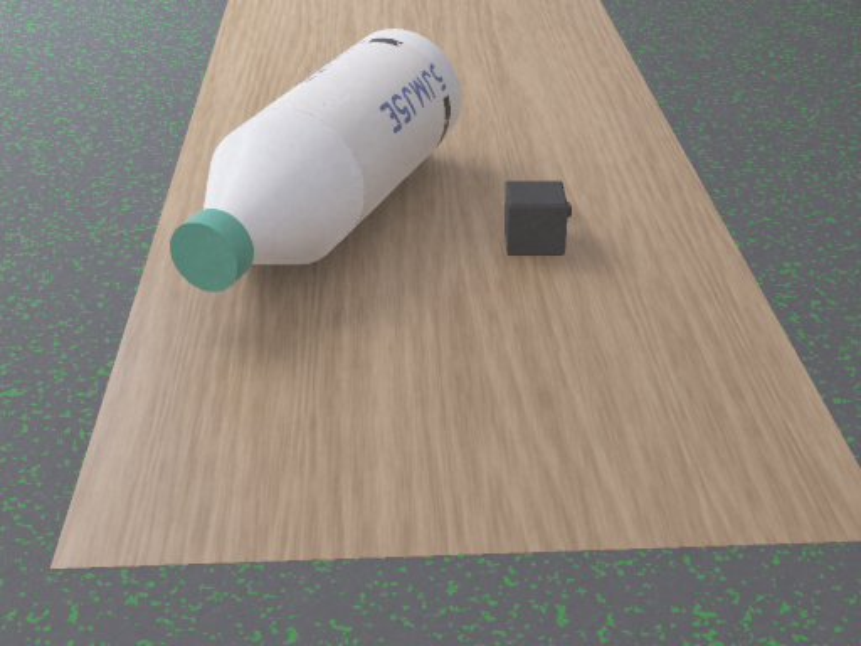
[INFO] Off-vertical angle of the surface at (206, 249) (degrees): 0
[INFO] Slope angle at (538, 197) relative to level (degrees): 2
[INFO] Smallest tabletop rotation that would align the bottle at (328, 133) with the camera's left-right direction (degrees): 67
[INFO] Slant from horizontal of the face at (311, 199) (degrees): 72
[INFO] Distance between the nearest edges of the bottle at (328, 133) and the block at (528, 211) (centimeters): 4.7
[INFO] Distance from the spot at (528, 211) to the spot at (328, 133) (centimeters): 9.2
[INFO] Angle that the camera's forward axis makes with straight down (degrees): 58
